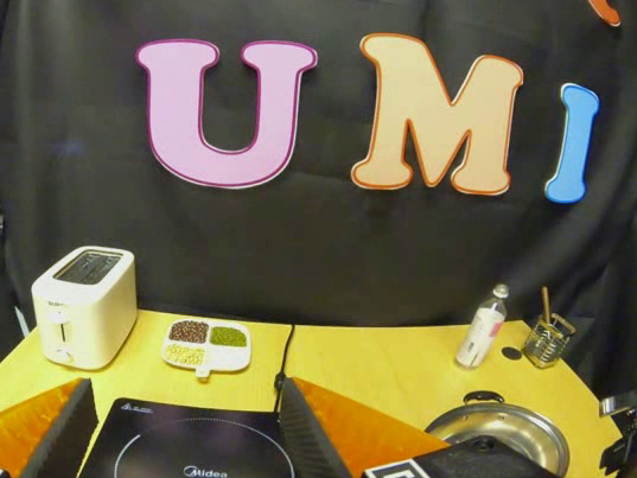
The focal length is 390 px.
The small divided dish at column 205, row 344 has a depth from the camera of 63.6 cm.
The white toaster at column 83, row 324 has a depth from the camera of 45.7 cm.
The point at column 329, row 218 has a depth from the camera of 68.9 cm.
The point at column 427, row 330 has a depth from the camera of 83.1 cm.
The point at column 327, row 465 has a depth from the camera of 9.4 cm.
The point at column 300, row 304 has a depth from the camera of 76.2 cm.
